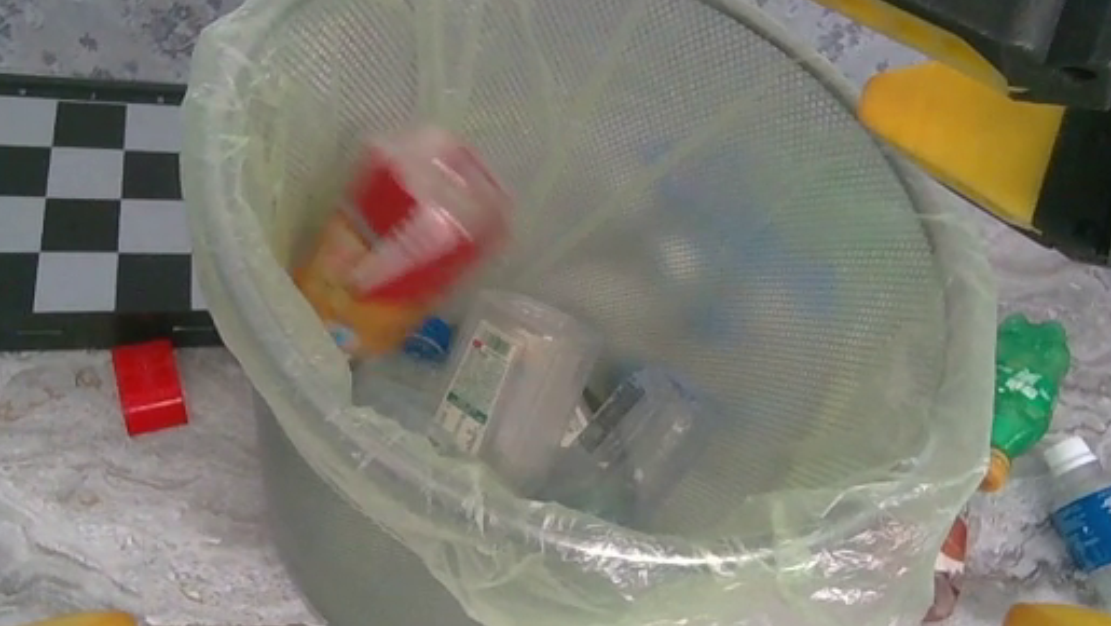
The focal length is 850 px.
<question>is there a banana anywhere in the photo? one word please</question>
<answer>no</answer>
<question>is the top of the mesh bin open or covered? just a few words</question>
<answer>open at the top</answer>
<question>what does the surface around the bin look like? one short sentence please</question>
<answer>it's a pale grey surface with a marble-like pattern.</answer>
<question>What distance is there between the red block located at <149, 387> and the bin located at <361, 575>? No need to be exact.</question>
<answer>Around 162 mm</answer>
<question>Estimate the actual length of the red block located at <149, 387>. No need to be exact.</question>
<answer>Around 51 mm</answer>
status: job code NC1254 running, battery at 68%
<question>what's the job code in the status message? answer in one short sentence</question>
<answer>the job code is NC1254.</answer>
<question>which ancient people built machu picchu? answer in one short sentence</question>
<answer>the inca built machu picchu.</answer>
